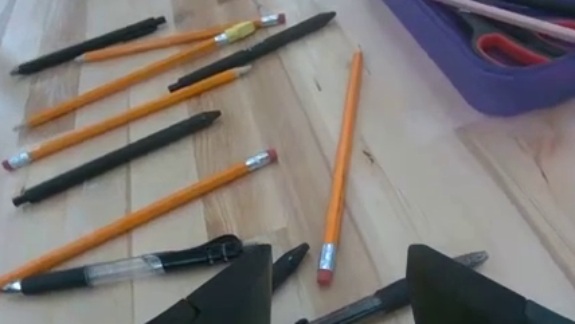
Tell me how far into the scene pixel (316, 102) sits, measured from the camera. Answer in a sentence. Seen from the camera, pixel (316, 102) lies at a depth of 29.5 centimeters.
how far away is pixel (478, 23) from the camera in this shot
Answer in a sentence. Along the camera's viewing axis, pixel (478, 23) is 30.4 centimeters out.
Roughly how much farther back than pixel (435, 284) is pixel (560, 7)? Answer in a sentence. The camera's distance to pixel (560, 7) is greater than its distance to pixel (435, 284) by 21.8 centimeters.
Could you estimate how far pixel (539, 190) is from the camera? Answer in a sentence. Looking through the camera, pixel (539, 190) is about 21.7 centimeters away.
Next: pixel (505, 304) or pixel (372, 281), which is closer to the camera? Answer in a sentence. For pixel (505, 304) versus pixel (372, 281), closer to the camera is pixel (505, 304).
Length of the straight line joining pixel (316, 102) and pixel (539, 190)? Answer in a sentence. Pixel (539, 190) lies at a distance from pixel (316, 102) of about 14.4 centimeters.
